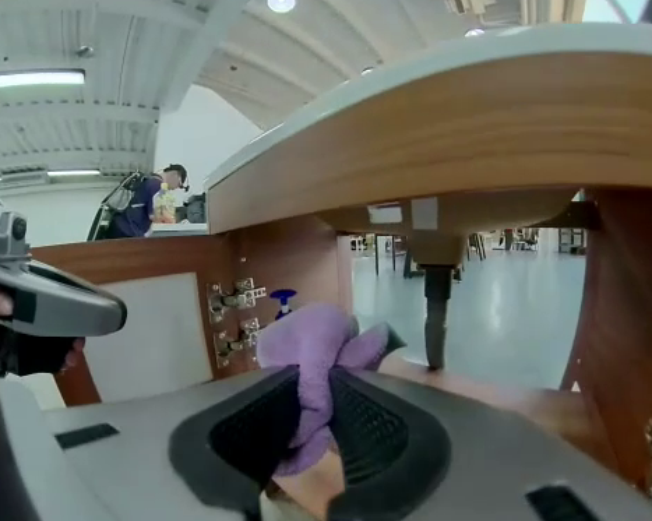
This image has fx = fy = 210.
> Work out how far the point at (187, 379) is from the camera's viewpoint. Answer in inches. Tell me briefly.
The depth of the point at (187, 379) is 10.0 inches.
> Work out how far the drain pipe at (434, 309) is from the camera's viewpoint. Answer in inches. Tell me briefly.
The depth of the drain pipe at (434, 309) is 10.9 inches.
> Work out how far the point at (272, 73) is from the camera's viewpoint. Answer in inches. Tell me briefly.
The depth of the point at (272, 73) is 214.6 inches.
